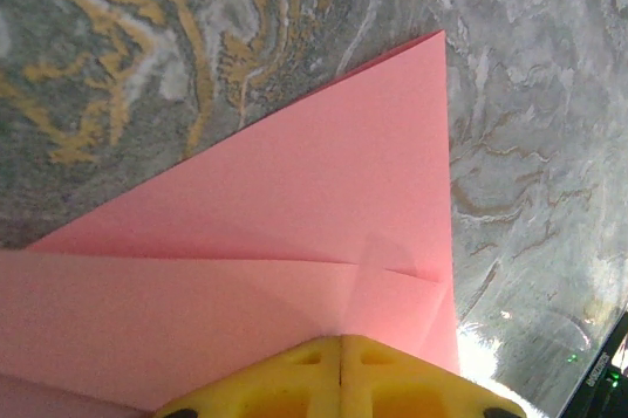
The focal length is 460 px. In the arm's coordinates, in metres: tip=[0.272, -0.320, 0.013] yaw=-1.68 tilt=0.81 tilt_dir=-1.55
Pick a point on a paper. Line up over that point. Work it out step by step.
Paper: pixel (128, 331)
Spot straight below the gripper: (332, 359)
Gap right in the picture ~ -0.038 m
Gap up in the picture ~ 0.028 m
Picture right, in the arm's axes = (cos(yaw), sin(yaw)) = (cos(-1.68), sin(-1.68)) = (-0.109, -0.994)
Picture up, in the arm's axes = (-sin(yaw), cos(yaw)) = (0.994, -0.109)
Move = gap right * picture right + gap up * picture up = -0.038 * (-0.109, -0.994) + 0.028 * (0.994, -0.109) = (0.032, 0.035) m
Target = tip + move = (0.272, -0.320) + (0.032, 0.035) = (0.304, -0.285) m
Distance to move = sqrt(0.032**2 + 0.035**2) = 0.047 m
Lined up before moving (within 0.02 m)? 0.047 >= 0.02, so no
